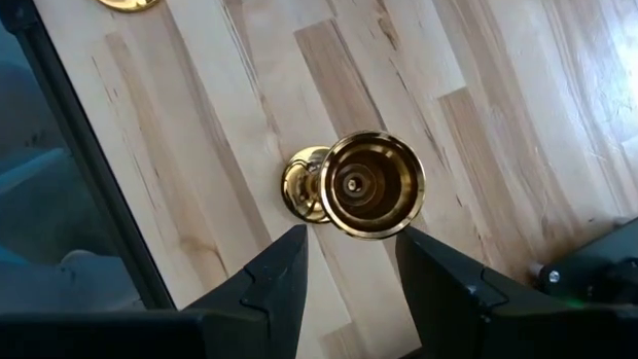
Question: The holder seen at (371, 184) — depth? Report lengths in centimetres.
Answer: 10.7 cm

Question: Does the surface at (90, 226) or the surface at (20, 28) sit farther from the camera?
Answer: The surface at (90, 226)

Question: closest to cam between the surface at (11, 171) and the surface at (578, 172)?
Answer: The surface at (578, 172)

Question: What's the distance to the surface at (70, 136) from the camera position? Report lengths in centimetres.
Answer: 27.4 cm

